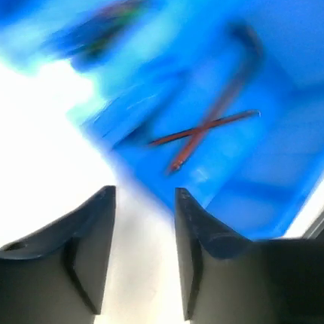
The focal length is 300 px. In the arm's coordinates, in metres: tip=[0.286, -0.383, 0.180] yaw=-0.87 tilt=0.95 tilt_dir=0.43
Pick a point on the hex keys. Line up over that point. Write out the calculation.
Hex keys: pixel (205, 127)
Going straight down, the gripper lands at: (96, 180)
Offset right in the image ≈ 0.121 m
Offset up in the image ≈ 0.057 m
Image right, in the arm's axes = (cos(yaw), sin(yaw)) = (cos(-0.87), sin(-0.87)) = (0.645, -0.764)
Image up, in the arm's axes = (-sin(yaw), cos(yaw)) = (0.764, 0.645)
Move = offset right · image right + offset up · image up = 0.121 · (0.645, -0.764) + 0.057 · (0.764, 0.645) = (0.122, -0.056) m
Goal = tip + move = (0.286, -0.383) + (0.122, -0.056) = (0.408, -0.439) m
Distance to move = √(0.122² + (-0.056)²) = 0.134 m
Lined up to begin with (within 0.02 m)? 0.134 ≥ 0.02, so no
